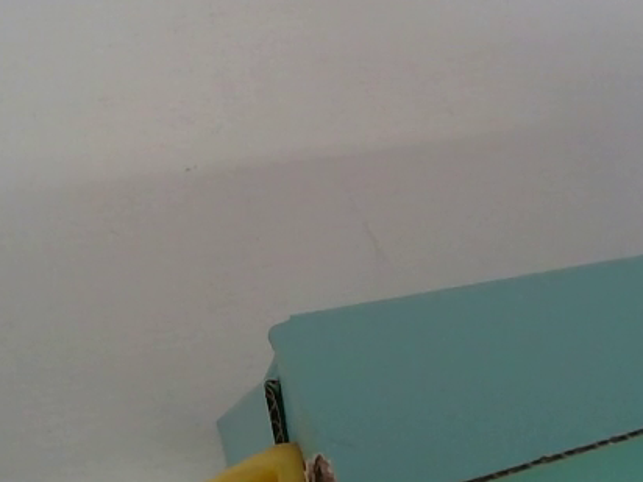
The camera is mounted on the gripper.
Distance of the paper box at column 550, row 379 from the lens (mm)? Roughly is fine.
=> 88 millimetres
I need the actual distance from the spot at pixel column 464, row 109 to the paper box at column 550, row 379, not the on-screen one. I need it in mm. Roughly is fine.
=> 169 millimetres
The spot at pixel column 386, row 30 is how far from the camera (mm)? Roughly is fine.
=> 244 millimetres
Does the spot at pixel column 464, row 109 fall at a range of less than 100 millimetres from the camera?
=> no
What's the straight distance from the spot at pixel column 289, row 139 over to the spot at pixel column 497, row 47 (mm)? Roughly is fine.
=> 99 millimetres
